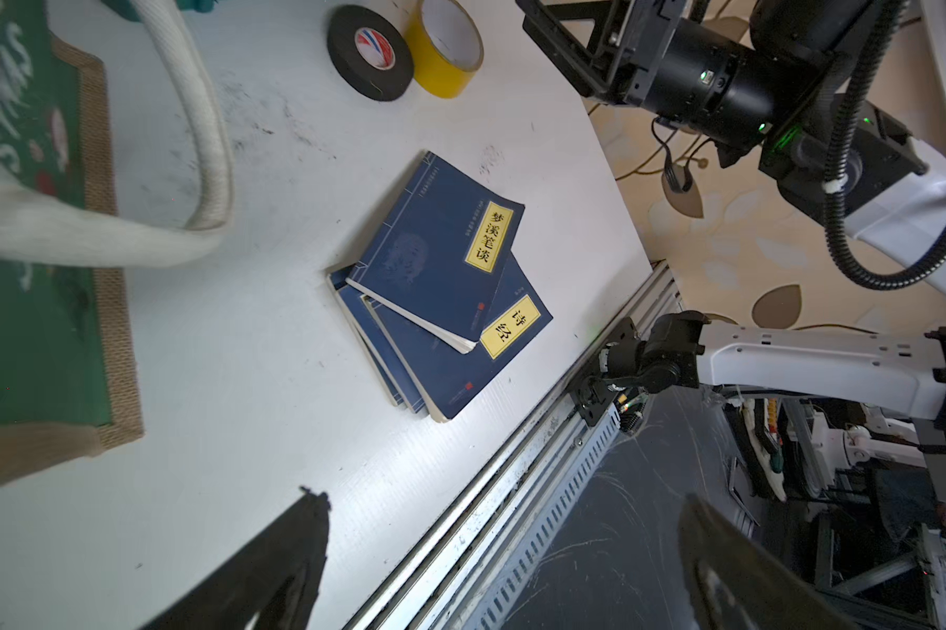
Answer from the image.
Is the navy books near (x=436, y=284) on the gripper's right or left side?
left
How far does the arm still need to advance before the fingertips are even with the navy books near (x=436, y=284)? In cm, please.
About 25.1 cm, forward only.
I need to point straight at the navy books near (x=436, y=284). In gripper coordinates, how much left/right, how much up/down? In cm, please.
Shift 6.3 cm left and 4.0 cm down.
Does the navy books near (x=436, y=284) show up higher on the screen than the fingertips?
Yes.
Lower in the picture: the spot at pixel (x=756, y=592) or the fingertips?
In the picture, the spot at pixel (x=756, y=592) appears lower than the fingertips.
